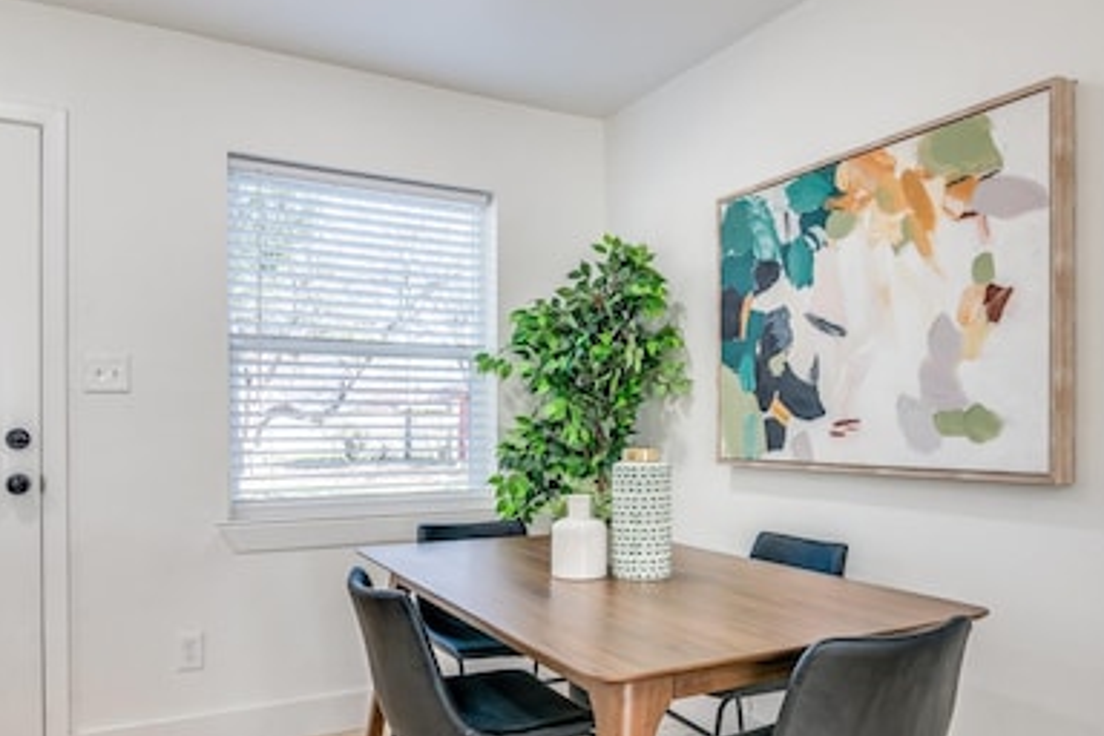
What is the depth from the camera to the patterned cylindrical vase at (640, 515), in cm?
202.7
